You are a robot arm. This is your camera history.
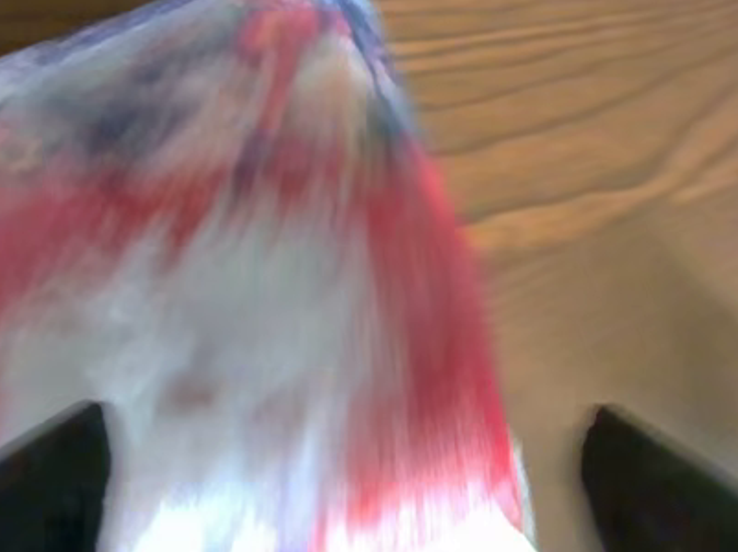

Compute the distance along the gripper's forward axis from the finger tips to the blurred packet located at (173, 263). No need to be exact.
Around 0.07 m to go.

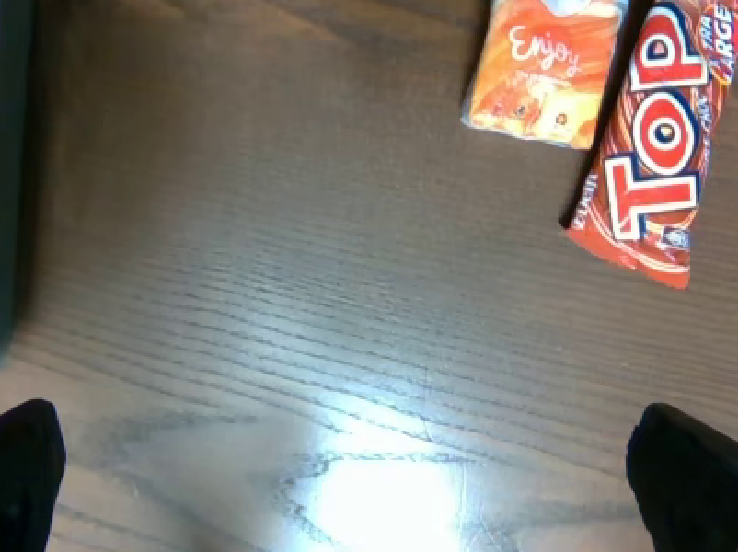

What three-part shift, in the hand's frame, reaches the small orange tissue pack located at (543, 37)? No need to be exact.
0.08 m right, 0.04 m up and 0.16 m forward to reach the small orange tissue pack located at (543, 37).

